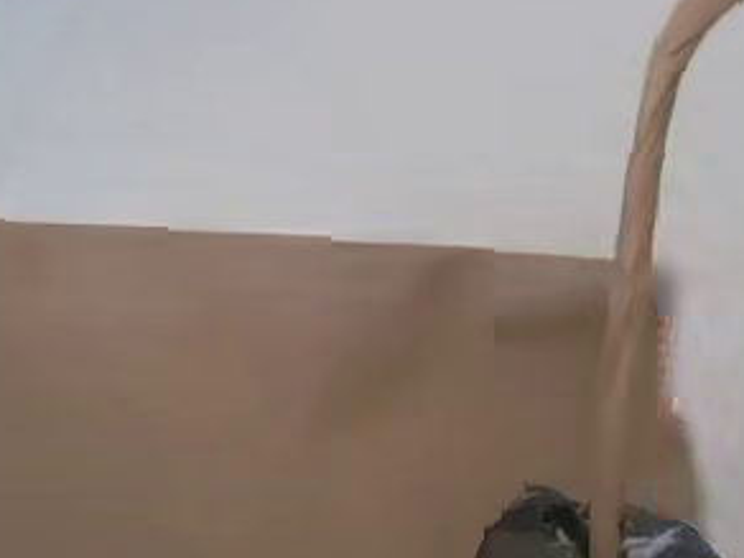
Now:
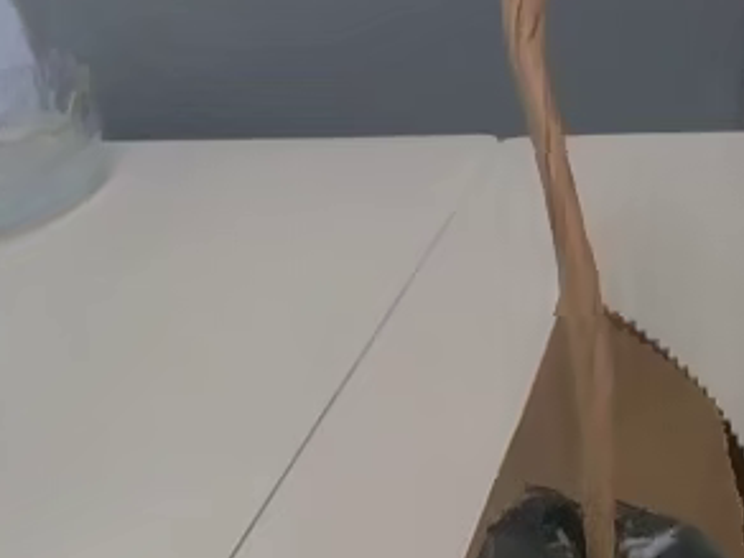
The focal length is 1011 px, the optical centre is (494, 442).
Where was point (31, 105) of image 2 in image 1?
out of view
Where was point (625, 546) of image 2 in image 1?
on the gripper
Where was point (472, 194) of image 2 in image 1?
out of view
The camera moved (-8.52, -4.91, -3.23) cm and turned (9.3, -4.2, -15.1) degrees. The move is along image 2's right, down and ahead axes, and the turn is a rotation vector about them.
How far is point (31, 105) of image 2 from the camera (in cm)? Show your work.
Match in image 1: out of view, so can't triangulate
Estimated depth ≈ 66.8 cm
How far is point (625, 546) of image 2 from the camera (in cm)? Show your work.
Match in image 1: it moves with the camera, so can't triangulate
Estimated depth ≈ 7.8 cm
